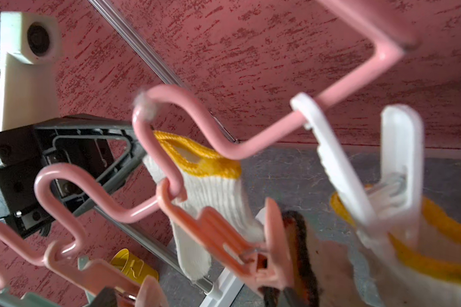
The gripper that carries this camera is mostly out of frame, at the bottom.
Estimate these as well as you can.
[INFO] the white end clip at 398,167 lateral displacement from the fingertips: Right by 7.1 cm.
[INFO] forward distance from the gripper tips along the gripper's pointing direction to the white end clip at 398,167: 2.5 cm.
